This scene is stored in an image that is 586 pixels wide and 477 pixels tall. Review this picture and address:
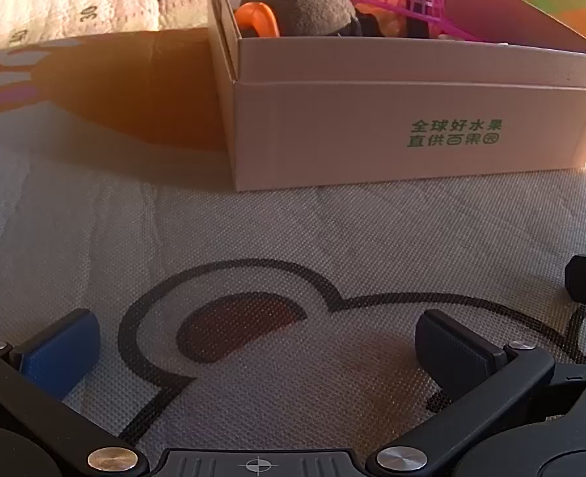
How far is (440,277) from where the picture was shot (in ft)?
0.590

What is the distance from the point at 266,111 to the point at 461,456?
14.7cm

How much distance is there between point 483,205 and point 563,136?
6.5 centimetres

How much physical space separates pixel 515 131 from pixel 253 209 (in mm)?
130

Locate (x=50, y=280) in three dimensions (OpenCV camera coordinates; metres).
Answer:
(-0.088, 0.017, 0.164)

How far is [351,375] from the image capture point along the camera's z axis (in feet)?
0.483

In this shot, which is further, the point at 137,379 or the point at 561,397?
the point at 137,379

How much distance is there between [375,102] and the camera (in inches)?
7.45

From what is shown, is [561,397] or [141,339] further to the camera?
[141,339]

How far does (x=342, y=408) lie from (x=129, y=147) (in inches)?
6.37

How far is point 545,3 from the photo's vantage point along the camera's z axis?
1.500 feet

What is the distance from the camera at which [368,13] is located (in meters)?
0.295

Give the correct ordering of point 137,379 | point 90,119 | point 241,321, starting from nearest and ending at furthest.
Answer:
point 137,379
point 241,321
point 90,119

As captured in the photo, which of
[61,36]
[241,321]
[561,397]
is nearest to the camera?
[561,397]

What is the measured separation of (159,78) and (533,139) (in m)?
0.222

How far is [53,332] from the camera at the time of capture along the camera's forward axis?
0.369ft

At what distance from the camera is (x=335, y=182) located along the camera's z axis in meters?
0.215

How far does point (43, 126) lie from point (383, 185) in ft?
0.591

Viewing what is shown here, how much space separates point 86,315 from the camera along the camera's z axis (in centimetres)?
13.1

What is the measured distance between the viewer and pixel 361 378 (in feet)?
0.481

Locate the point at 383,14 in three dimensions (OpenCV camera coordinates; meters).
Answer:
(0.062, -0.146, 0.297)

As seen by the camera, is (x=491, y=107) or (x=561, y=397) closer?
(x=561, y=397)

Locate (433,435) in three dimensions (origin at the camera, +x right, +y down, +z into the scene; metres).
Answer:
(0.022, 0.031, 0.070)
